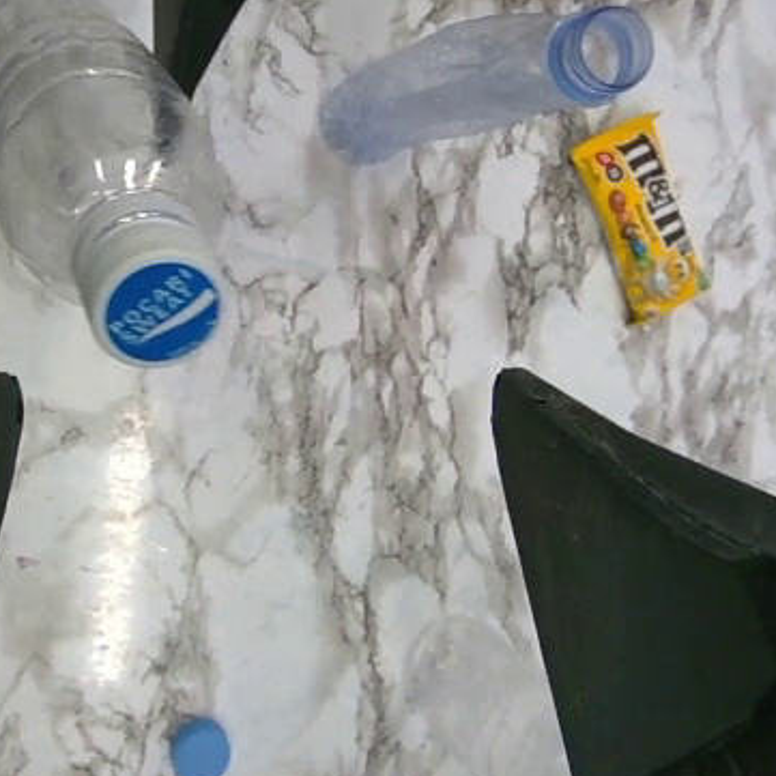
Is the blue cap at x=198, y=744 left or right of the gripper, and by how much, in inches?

left: 1.6

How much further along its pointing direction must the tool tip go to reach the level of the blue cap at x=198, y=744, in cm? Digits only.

1.9

